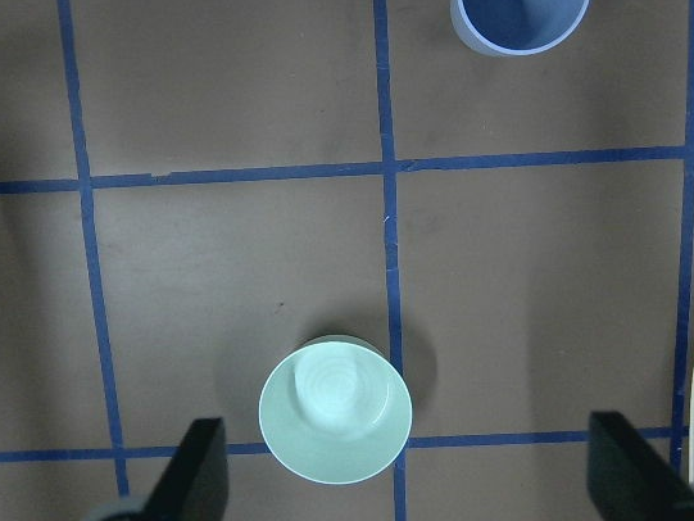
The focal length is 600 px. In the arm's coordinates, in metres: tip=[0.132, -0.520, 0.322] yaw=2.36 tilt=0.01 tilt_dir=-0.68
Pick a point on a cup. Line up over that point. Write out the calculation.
Cup: pixel (335, 402)
Spot straight below the gripper: (383, 243)
Gap right in the picture ≈ -0.042 m
Gap up in the picture ≈ -0.136 m
Picture right, in the arm's axes = (cos(yaw), sin(yaw)) = (cos(2.36), sin(2.36)) = (-0.710, 0.704)
Picture up, in the arm's axes = (-sin(yaw), cos(yaw)) = (-0.704, -0.710)
Move = gap right · picture right + gap up · picture up = -0.042 · (-0.710, 0.704) + (-0.136) · (-0.704, -0.710) = (0.126, 0.067) m
New position = tip + move = (0.132, -0.520) + (0.126, 0.067) = (0.258, -0.453) m
Length of the move = √(0.126² + 0.067²) = 0.143 m
Lined up to begin with (within 0.02 m)? 0.143 ≥ 0.02, so no
